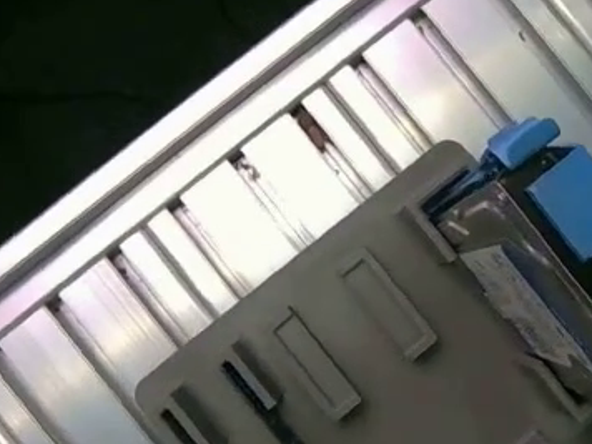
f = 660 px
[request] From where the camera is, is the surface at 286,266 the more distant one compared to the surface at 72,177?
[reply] no
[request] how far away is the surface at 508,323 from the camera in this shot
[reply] From the viewpoint of this photo, the surface at 508,323 is 30.0 cm away.
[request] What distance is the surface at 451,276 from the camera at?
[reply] The range from the camera to the surface at 451,276 is 32.3 cm.
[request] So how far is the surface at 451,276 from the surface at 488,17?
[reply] Between the surface at 451,276 and the surface at 488,17, the distance is 13.7 cm.
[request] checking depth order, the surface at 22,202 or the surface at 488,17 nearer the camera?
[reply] Of the surface at 488,17 and the surface at 22,202, the one nearer the lens is the surface at 488,17.
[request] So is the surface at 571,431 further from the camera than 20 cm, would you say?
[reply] yes
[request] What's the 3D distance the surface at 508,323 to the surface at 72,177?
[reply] The actual distance between the surface at 508,323 and the surface at 72,177 is close to 104.6 cm.
